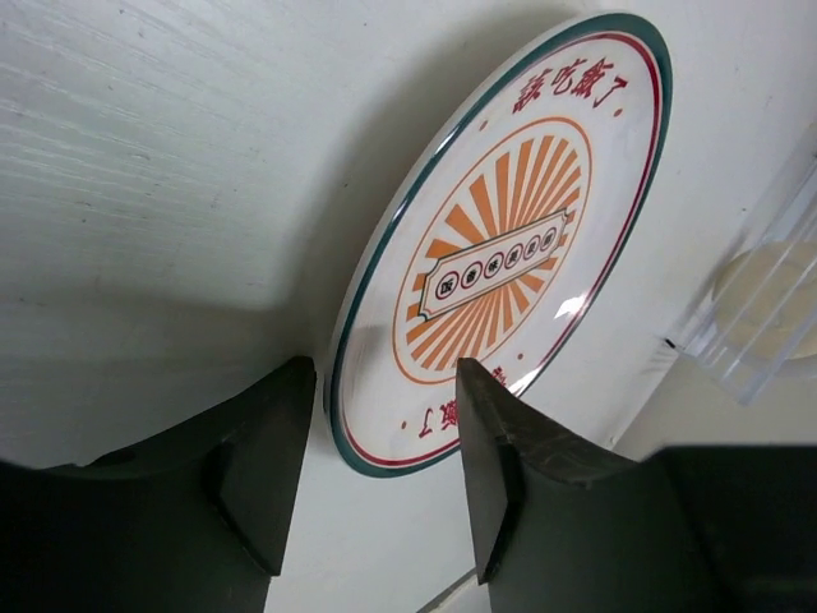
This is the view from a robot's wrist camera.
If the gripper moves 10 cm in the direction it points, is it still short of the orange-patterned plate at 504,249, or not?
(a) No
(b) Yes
a
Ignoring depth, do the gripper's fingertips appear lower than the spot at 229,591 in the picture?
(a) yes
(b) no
b
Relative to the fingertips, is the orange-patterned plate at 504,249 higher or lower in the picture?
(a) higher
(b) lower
a
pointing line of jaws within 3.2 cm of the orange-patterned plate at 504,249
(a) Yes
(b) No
b
